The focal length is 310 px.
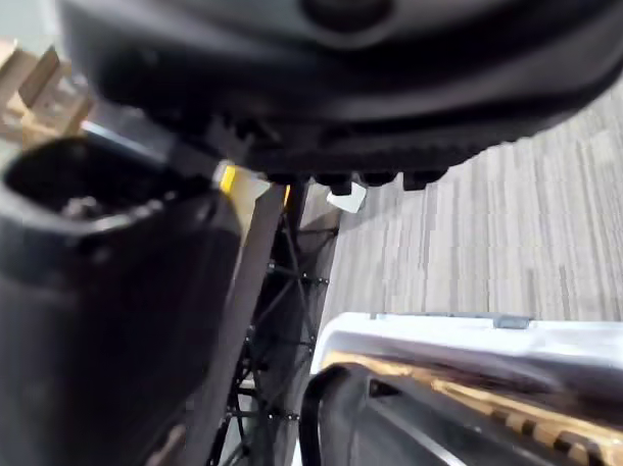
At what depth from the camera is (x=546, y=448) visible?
185mm

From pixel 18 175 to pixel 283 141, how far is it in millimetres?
42

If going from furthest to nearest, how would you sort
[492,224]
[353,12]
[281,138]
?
[492,224]
[281,138]
[353,12]

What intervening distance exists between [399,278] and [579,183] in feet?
2.031

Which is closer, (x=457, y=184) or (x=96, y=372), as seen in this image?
(x=96, y=372)

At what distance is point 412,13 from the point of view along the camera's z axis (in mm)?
41

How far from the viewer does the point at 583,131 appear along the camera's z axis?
2.316 ft

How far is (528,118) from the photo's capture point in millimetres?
56

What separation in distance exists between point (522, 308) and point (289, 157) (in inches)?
33.95

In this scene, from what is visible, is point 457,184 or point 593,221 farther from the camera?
point 457,184

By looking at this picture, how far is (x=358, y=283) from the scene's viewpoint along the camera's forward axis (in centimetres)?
139.5

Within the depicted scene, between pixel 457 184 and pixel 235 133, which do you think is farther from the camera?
pixel 457 184

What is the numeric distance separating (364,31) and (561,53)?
0.031 meters

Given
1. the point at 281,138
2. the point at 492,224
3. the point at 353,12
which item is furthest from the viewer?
the point at 492,224

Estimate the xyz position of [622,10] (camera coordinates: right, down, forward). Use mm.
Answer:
(46, -33, 42)

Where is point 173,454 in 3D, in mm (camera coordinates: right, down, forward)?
(-35, 56, 78)

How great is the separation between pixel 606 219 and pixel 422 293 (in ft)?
1.738

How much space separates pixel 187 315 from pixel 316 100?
50 mm

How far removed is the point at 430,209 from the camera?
1.107m

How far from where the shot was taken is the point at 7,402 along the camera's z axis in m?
0.050

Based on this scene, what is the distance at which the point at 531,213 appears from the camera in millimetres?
769

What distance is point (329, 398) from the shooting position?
14.31 inches

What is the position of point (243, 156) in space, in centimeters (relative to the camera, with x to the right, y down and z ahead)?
(-1.5, -1.7, 6.8)
